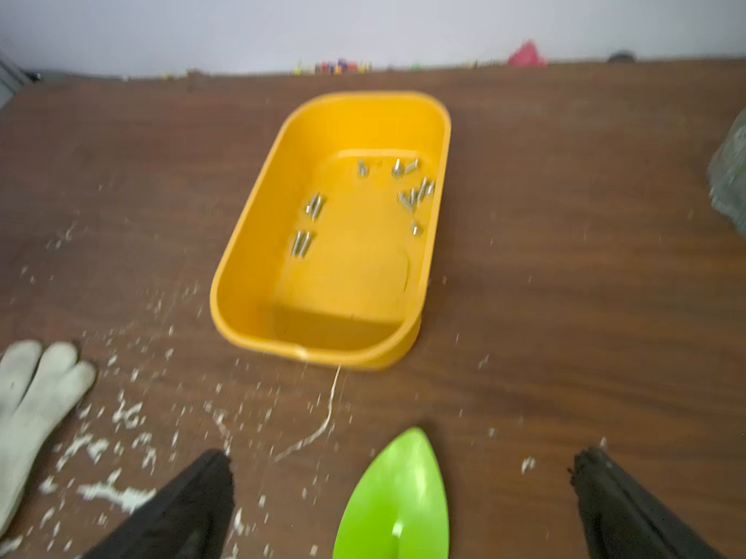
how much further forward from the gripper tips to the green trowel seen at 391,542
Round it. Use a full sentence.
The forward distance from the fingertips along the gripper's pointing direction to the green trowel seen at 391,542 is 8 centimetres.
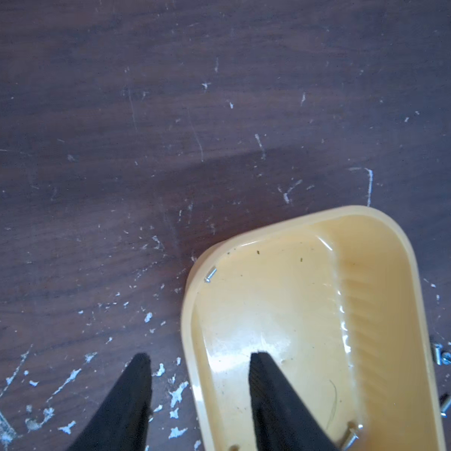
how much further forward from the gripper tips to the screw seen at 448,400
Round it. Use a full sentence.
The forward distance from the fingertips along the gripper's pointing direction to the screw seen at 448,400 is 9 centimetres.
